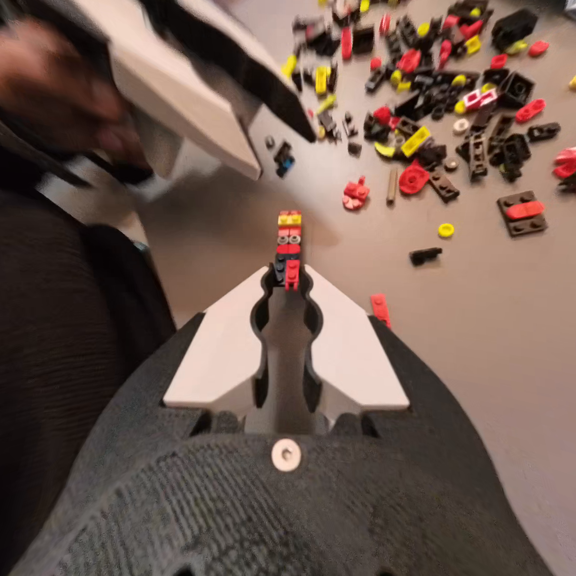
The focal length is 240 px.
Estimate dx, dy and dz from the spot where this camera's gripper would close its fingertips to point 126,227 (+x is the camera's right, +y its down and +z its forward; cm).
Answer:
(-16.6, -4.8, 9.7)

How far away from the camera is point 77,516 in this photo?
0.147 ft

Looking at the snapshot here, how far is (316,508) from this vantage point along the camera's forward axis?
4.3 cm

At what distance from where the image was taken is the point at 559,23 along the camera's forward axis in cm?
15.6

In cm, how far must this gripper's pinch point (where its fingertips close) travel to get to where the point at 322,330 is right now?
7.3

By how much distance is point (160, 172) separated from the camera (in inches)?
5.26

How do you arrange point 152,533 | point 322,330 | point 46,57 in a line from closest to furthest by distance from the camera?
point 152,533
point 322,330
point 46,57

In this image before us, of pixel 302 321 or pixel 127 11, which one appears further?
pixel 302 321

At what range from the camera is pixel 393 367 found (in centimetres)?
7.3

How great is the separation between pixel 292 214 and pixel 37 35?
145 millimetres

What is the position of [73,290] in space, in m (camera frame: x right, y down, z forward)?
(-0.147, 0.002, 0.166)

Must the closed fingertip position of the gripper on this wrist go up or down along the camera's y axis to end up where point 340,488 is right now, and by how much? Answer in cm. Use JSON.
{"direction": "down", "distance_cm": 5.2}

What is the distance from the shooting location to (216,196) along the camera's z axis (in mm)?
212

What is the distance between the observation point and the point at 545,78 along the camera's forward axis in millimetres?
152

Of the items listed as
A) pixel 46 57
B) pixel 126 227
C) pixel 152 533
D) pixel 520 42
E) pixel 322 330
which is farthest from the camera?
pixel 126 227

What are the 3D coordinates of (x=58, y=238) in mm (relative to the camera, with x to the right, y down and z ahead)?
(-171, -37, 181)

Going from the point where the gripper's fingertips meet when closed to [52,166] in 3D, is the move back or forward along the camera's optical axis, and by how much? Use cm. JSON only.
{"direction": "forward", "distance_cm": 2.6}

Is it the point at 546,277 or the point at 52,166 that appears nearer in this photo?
the point at 546,277

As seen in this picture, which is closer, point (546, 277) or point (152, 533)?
point (152, 533)

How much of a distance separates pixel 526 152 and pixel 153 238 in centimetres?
28.2

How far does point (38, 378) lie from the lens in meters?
0.135

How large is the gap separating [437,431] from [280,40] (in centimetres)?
31.8

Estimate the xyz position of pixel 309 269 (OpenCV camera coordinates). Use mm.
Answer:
(11, -9, 125)

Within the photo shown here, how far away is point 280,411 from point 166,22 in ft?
0.753

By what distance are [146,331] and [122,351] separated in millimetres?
25

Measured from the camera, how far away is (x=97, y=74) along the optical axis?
11.9 cm

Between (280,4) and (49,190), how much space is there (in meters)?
0.316
